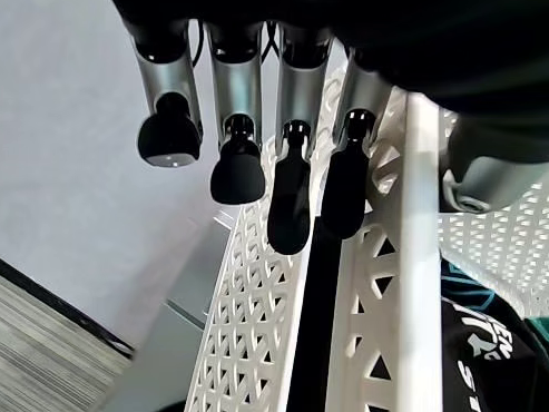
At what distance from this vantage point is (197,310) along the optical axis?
39.6 centimetres

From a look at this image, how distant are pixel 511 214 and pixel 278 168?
27.3 cm

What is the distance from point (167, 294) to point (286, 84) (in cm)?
35.1

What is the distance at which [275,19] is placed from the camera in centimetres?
6.9

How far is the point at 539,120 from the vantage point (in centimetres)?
6.3

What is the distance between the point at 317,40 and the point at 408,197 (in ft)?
0.15

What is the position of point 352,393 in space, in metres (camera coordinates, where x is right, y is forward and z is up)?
(0.023, 0.098, -0.055)

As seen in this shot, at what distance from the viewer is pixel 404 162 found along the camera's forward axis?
9.9 centimetres

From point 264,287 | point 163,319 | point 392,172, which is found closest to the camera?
point 392,172

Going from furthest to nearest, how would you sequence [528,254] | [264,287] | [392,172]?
[528,254] > [264,287] > [392,172]

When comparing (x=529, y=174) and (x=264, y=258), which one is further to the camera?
(x=264, y=258)

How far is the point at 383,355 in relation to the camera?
0.08 metres

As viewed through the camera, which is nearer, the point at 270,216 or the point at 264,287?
the point at 270,216

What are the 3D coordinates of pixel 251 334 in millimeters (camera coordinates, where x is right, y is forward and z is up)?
(-11, 157, -59)

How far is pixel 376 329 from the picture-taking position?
0.296ft

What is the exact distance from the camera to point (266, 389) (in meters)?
0.13

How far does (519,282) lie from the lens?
336mm

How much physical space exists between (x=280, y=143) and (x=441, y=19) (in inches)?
2.49

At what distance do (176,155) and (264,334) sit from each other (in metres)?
0.09

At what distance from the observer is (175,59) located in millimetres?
92

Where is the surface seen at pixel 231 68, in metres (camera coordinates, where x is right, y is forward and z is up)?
(-0.011, 0.095, 0.036)

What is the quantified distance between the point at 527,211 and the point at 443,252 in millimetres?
76

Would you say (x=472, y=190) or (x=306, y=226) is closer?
(x=472, y=190)
